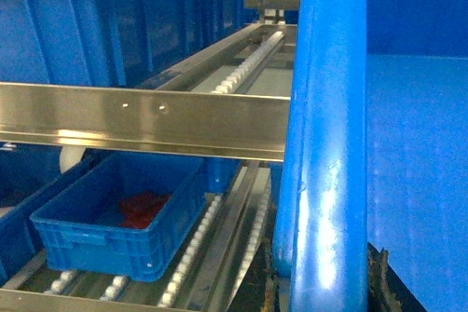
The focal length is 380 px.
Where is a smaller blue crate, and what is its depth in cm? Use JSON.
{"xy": [84, 237], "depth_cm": 91.9}
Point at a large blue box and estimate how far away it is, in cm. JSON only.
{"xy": [74, 28], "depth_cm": 53.2}
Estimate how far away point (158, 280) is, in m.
1.023
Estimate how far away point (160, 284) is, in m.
1.010
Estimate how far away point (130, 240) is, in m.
0.914
